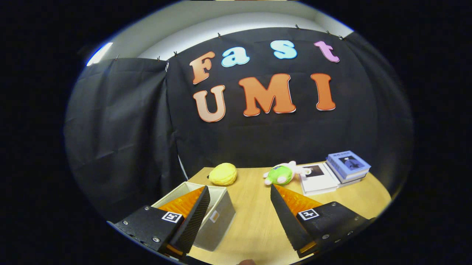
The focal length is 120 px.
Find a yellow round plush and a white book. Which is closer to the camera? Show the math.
Yellow round plush: pixel (223, 174), depth ≈ 60.3 cm
White book: pixel (320, 182), depth ≈ 40.5 cm
Compare the depths: 40.5 < 60.3
Answer: white book
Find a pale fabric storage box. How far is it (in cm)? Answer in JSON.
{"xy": [220, 214], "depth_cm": 26.7}
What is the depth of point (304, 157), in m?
0.763
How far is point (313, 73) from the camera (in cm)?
62.4
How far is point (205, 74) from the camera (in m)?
0.897
